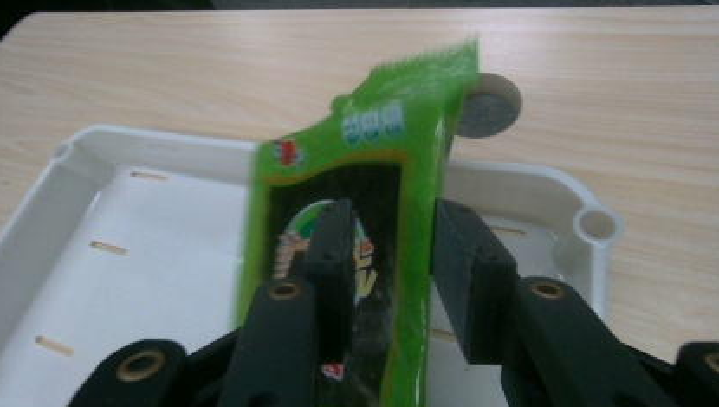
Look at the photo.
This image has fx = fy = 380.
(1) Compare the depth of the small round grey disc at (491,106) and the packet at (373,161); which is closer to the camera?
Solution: packet
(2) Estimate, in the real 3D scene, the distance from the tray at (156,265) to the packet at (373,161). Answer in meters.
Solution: 0.179
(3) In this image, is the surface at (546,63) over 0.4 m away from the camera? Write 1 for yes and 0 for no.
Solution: 0
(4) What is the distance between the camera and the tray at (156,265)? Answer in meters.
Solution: 0.231
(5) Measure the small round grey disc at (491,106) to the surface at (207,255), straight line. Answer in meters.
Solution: 0.199
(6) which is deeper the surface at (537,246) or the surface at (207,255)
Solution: surface at (207,255)
